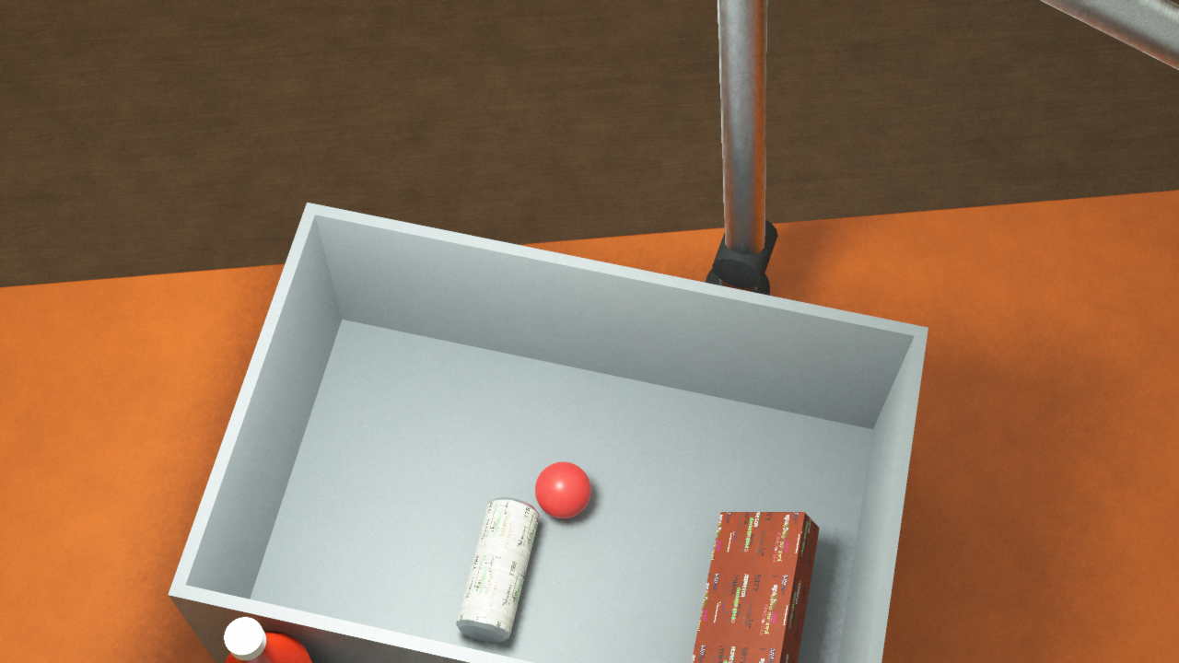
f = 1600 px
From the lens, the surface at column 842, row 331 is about 1.51m away.
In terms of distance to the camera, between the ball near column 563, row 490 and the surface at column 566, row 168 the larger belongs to the surface at column 566, row 168.
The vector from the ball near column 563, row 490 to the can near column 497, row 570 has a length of 0.10m.
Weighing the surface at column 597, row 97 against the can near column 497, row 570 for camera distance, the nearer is the can near column 497, row 570.
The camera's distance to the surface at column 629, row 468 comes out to 1.65m.
